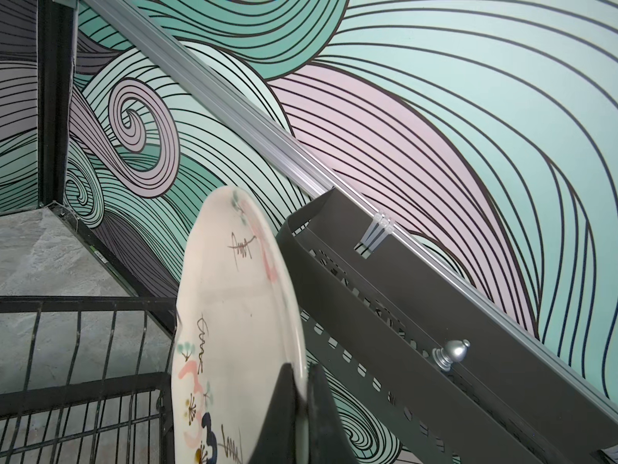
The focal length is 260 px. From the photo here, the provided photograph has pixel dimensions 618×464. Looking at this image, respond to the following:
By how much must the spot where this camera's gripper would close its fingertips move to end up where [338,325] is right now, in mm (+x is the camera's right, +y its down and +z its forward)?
(23, 7, 74)

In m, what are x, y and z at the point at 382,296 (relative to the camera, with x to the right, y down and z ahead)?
(0.079, 0.064, 0.283)

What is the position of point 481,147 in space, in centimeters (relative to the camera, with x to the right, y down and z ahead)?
(15.8, -7.3, 24.4)

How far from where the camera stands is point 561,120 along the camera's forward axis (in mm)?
217

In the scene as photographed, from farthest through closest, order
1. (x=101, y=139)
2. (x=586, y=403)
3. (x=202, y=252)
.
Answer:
(x=101, y=139) > (x=586, y=403) > (x=202, y=252)

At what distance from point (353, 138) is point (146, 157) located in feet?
1.121

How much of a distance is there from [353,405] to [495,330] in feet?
0.828

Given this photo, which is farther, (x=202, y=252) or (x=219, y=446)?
(x=202, y=252)

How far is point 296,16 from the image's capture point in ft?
0.883

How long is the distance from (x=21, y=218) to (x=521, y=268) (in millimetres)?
759

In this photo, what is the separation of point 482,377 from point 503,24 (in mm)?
300

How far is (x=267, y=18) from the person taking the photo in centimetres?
28.0

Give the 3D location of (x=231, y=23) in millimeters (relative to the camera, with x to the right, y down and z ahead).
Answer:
(-90, -227, 297)

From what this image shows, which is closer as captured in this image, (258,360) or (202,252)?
(258,360)

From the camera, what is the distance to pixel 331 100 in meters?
0.282

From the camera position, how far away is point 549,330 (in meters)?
0.268

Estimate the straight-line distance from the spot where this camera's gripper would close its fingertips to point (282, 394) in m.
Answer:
0.019

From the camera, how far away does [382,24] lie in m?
0.244

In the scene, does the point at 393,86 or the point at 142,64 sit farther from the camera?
the point at 142,64

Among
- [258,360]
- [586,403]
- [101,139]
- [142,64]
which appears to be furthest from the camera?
[101,139]

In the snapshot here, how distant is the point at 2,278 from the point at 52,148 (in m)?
0.233

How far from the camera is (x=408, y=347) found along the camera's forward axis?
15.4 centimetres

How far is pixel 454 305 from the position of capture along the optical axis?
10.11 inches

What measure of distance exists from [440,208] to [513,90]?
10.9 centimetres

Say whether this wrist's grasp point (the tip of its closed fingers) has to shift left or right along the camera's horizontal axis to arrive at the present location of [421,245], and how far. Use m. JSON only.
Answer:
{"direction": "right", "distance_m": 0.120}

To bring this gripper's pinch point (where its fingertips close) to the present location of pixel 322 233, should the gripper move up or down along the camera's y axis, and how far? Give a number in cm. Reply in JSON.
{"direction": "up", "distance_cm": 4.8}

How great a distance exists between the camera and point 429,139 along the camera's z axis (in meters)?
0.257
